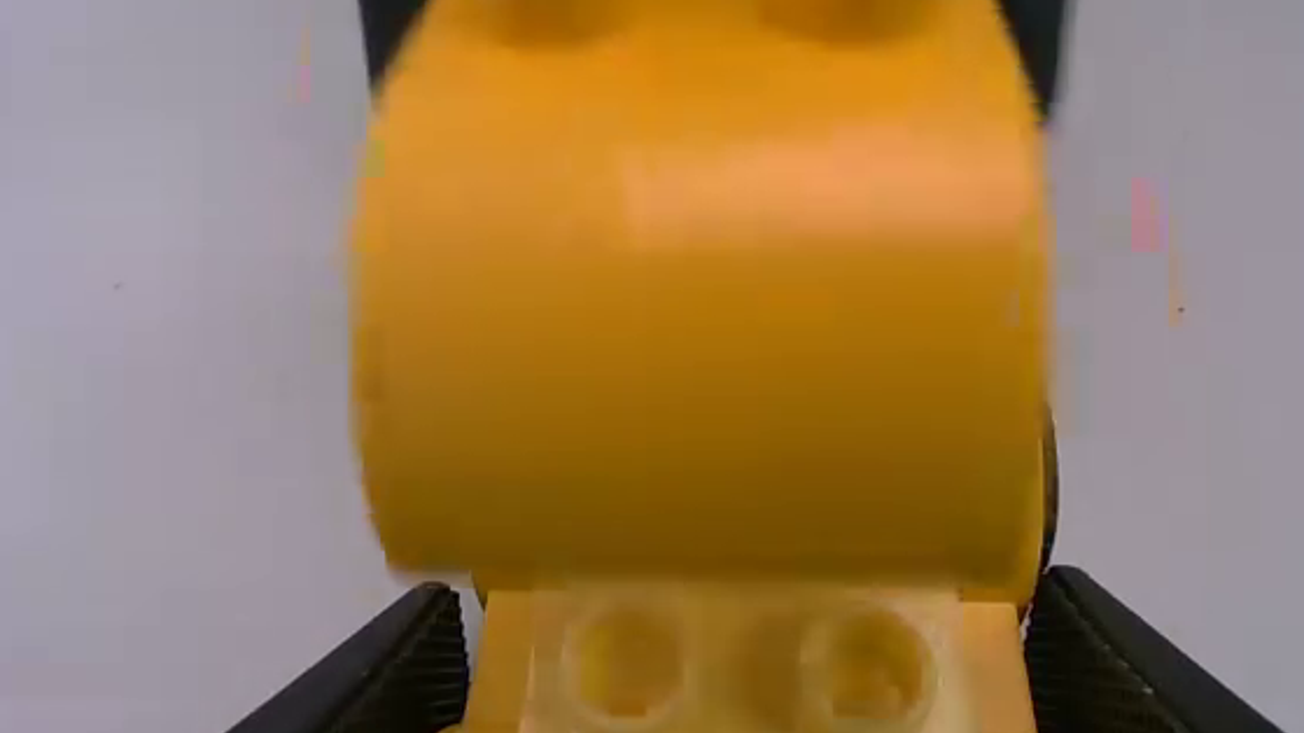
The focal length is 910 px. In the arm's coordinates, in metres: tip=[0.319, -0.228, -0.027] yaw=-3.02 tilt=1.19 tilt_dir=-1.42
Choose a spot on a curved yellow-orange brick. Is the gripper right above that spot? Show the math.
Curved yellow-orange brick: pixel (703, 292)
Spot straight below the gripper: (745, 629)
Error right in the image ≈ 0.003 m
Error up in the image ≈ -0.009 m, after correcting for the viewing angle (in raw pixels, the point is above the landing spot)
Image right, in the arm's axes = (cos(yaw), sin(yaw)) = (cos(-3.02), sin(-3.02)) = (-0.993, -0.121)
Image up, in the arm's axes = (-sin(yaw), cos(yaw)) = (0.121, -0.993)
Move = error right · image right + error up · image up = 0.003 · (-0.993, -0.121) + (-0.009) · (0.121, -0.993) = (-0.004, 0.009) m
New position = tip + move = (0.319, -0.228) + (-0.004, 0.009) = (0.315, -0.219) m
Length of the move = √((-0.004)² + 0.009²) = 0.010 m
Lined up (within 0.02 m)? 0.010 < 0.02, so yes
